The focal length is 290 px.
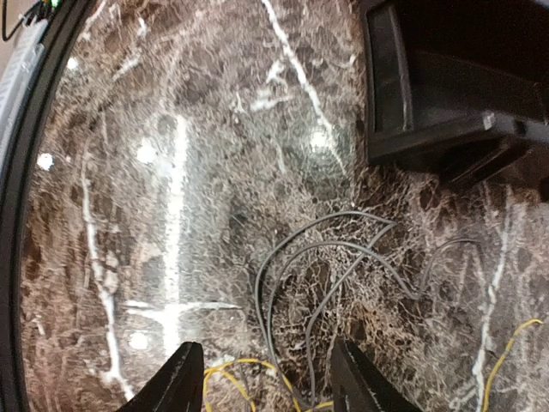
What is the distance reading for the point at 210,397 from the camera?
144mm

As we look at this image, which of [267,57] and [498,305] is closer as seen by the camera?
[498,305]

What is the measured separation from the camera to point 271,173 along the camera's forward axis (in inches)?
6.71

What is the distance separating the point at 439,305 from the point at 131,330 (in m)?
0.18

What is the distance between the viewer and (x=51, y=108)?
0.678 feet

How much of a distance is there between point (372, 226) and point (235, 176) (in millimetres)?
84

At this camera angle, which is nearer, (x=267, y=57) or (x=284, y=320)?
(x=284, y=320)

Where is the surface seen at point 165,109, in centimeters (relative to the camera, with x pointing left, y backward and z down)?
(7.1, -18.9, -6.8)

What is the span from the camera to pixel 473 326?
0.14 m

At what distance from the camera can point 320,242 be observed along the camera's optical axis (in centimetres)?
15.3

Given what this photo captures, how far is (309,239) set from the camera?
0.16 meters

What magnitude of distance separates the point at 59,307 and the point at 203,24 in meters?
0.24

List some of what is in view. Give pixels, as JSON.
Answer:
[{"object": "black cable", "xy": [325, 241]}, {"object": "yellow cable", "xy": [227, 378]}]

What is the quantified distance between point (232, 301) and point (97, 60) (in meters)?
0.23

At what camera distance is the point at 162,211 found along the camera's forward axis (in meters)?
0.17

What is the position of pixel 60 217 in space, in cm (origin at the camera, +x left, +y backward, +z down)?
(15.1, -18.0, 0.8)

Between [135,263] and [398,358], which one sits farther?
[135,263]

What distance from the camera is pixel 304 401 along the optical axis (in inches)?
5.45
